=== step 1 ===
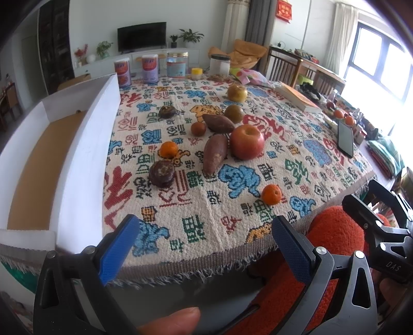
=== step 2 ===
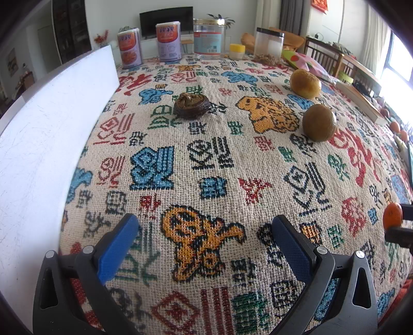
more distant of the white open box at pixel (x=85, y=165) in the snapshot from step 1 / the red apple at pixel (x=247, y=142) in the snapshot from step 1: The red apple
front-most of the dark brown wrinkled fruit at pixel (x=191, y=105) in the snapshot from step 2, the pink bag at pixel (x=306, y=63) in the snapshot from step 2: The dark brown wrinkled fruit
